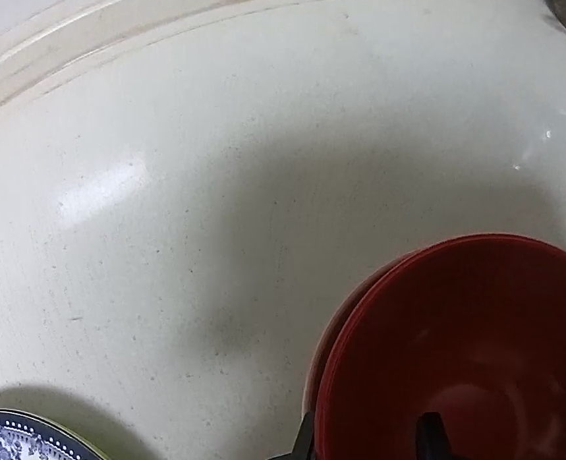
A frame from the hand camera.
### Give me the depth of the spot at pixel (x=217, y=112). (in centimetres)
Approximately 26 centimetres.

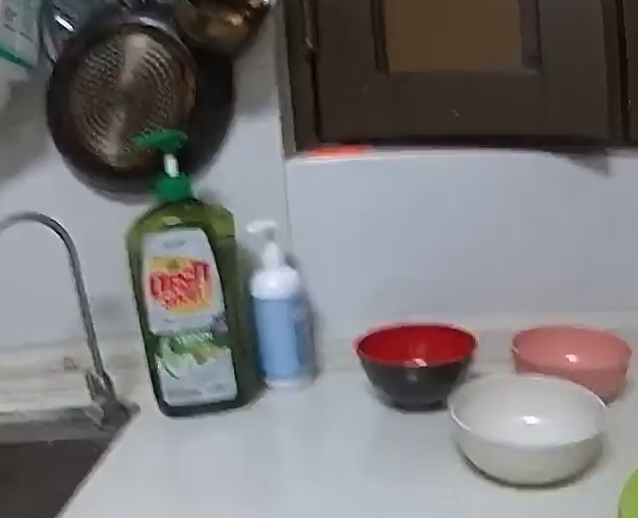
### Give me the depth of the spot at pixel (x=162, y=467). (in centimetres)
Approximately 49 centimetres.

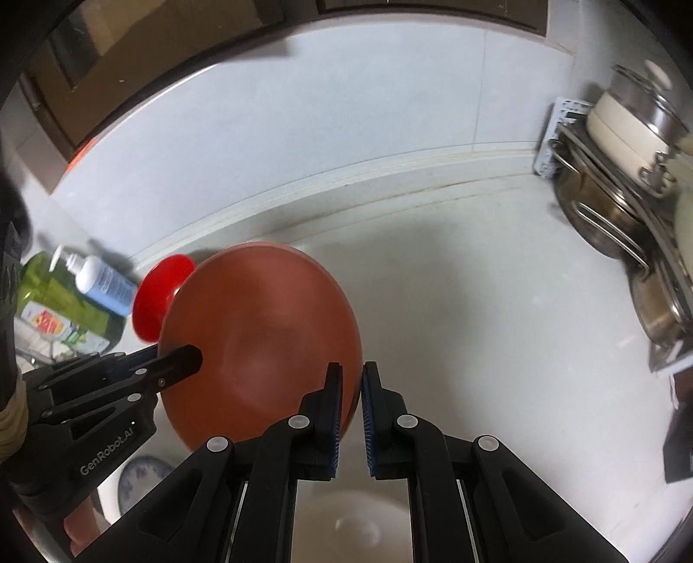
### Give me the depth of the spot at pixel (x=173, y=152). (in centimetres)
Approximately 21 centimetres.

